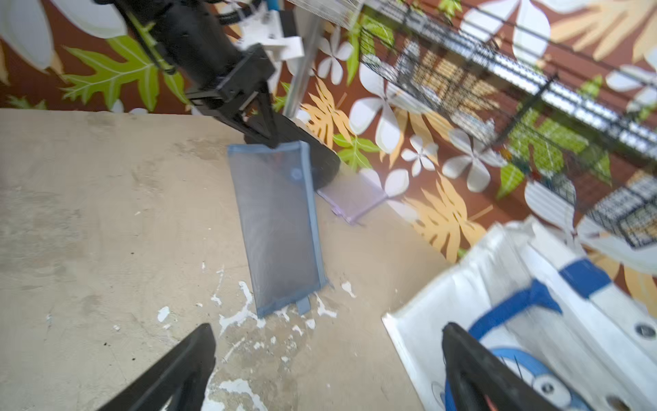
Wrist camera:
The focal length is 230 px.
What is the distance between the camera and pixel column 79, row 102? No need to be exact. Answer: 19 inches
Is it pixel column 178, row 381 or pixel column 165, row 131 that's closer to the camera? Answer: Pixel column 178, row 381
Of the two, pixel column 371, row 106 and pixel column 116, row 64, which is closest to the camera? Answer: Pixel column 116, row 64
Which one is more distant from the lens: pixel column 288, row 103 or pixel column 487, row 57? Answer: Pixel column 288, row 103
